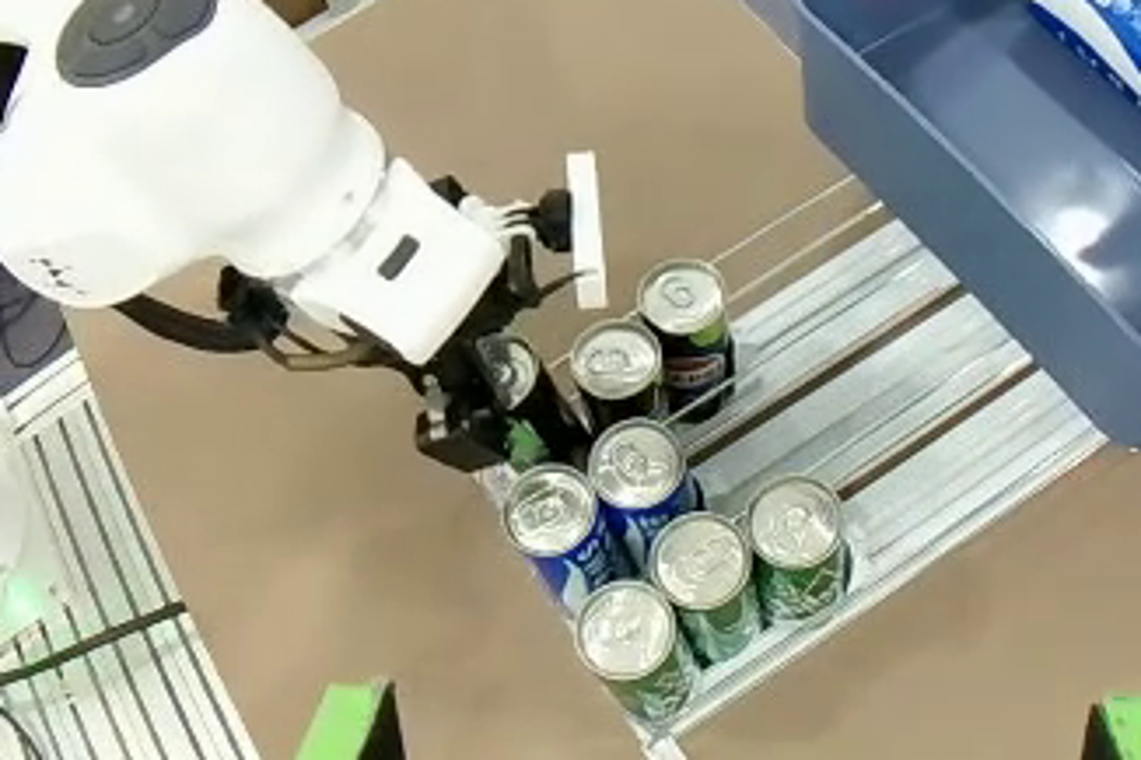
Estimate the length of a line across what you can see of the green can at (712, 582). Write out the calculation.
True span ≈ 4.5 cm
Endpoints: (676, 606), (749, 560)
Span in pixels = √((749 - 676)² + (606 - 560)²) = 86 px
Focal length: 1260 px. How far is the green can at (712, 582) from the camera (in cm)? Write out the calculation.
Depth = focal length · true span / span in pixels = 1260 · 4.5 / 86 = 65.9 cm
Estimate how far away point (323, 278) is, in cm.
52.0
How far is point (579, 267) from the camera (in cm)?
57.5
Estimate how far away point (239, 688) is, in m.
0.776
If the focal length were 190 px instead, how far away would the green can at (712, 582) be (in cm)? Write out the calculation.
Depth = focal length · true span / span in pixels = 190 · 4.5 / 86 = 9.9 cm
